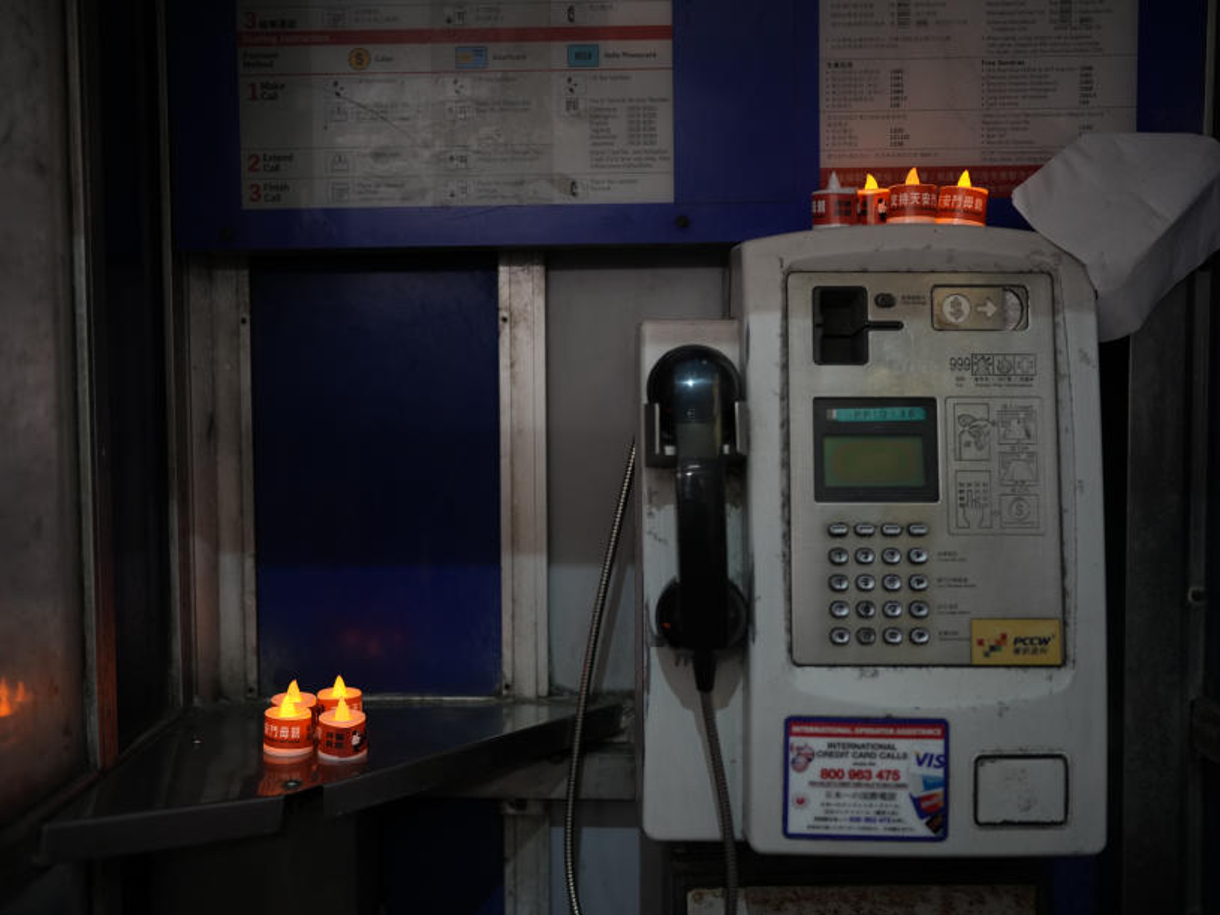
<question>please estimate depth for the white instruction placard at 867,779
(Unit: centimeters) Just the number.</question>
<answer>85.2</answer>
<question>Distance, the phone handset at 699,500 to the grimy metal ledge at 256,789, in centimeters? Just the number.</question>
<answer>38.9</answer>
<question>Estimate the distance that separates the point at 89,372 and the point at 818,494. (Unit: centimeters) Just the number.</question>
<answer>54.8</answer>
<question>Measure the straight-line distance from the point at 363,785 to the payphone at 876,550. (Unit: centimeters) Just the number.</question>
<answer>41.6</answer>
<question>Estimate depth: the payphone at 876,550. (Unit: centimeters) Just the number.</question>
<answer>85.3</answer>
